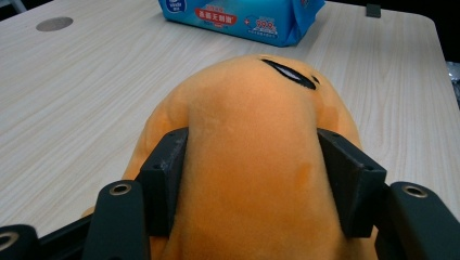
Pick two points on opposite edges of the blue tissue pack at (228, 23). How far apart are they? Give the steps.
Real size ≈ 17.8 cm
Opposite edges: (181, 23), (311, 23)
Apparent size = 311 − 181 = 130 px
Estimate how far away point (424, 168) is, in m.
0.179
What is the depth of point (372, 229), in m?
0.077
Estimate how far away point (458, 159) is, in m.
0.185
